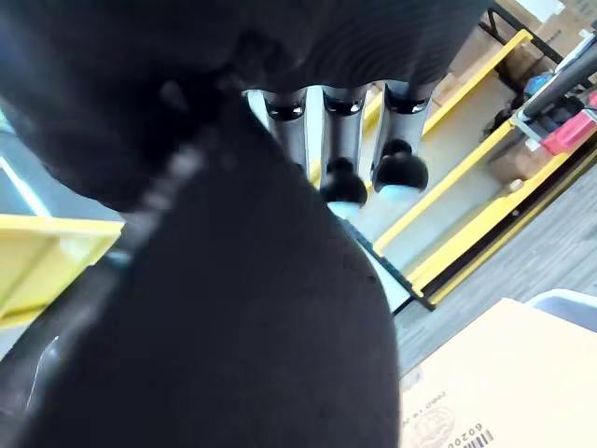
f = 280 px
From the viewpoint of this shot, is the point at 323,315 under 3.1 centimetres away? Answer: No
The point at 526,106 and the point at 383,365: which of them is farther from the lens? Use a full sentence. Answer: Depth comparison of the point at 526,106 and the point at 383,365: the farther is the point at 526,106.
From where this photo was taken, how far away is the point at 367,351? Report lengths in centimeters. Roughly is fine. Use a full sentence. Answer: The distance from the camera to the point at 367,351 is 6 centimetres.
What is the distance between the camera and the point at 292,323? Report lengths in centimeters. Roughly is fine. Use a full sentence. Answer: In camera coordinates, the point at 292,323 has a depth of 6 centimetres.
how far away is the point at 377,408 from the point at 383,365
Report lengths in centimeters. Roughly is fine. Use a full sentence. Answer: The real-world distance between the point at 383,365 and the point at 377,408 is approximately 1 centimetre.
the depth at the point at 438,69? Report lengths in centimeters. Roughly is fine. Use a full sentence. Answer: The point at 438,69 appears at a camera distance of 7 centimetres.
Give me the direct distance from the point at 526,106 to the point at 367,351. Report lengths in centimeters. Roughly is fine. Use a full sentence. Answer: The point at 526,106 and the point at 367,351 are 169 centimetres apart.
